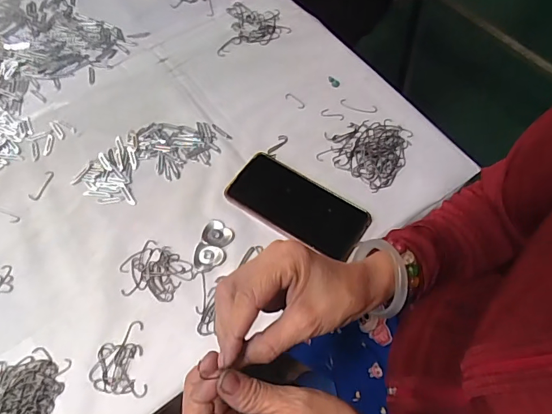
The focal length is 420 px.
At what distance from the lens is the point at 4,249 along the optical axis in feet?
1.643

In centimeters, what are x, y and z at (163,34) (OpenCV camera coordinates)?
(-17.3, -26.7, 65.9)

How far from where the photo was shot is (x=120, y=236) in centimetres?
50.2

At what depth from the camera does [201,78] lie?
611mm

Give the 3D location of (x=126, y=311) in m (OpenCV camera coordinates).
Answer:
(-0.161, 0.113, 0.463)

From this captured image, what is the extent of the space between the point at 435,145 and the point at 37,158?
1.706 ft

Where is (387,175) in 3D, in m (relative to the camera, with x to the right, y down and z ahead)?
(0.142, -0.041, 0.528)

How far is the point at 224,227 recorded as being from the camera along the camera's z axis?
0.499 meters

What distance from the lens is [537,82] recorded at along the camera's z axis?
158.6 centimetres

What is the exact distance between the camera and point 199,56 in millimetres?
634

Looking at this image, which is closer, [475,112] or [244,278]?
[244,278]

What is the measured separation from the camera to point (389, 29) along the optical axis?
1287 millimetres

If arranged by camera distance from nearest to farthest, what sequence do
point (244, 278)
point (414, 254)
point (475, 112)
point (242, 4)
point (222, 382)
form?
1. point (222, 382)
2. point (244, 278)
3. point (414, 254)
4. point (242, 4)
5. point (475, 112)

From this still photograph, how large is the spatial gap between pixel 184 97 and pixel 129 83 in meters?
0.082

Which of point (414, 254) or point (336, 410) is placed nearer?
point (336, 410)

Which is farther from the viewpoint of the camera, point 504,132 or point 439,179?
point 504,132

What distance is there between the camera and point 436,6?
126.6 centimetres

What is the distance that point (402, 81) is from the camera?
1.491 metres

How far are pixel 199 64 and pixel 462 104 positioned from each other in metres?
1.337

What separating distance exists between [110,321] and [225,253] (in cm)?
14.0

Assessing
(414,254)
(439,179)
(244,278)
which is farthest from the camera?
(439,179)

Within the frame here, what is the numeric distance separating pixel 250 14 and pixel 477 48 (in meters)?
1.120

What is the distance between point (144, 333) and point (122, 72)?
377 millimetres
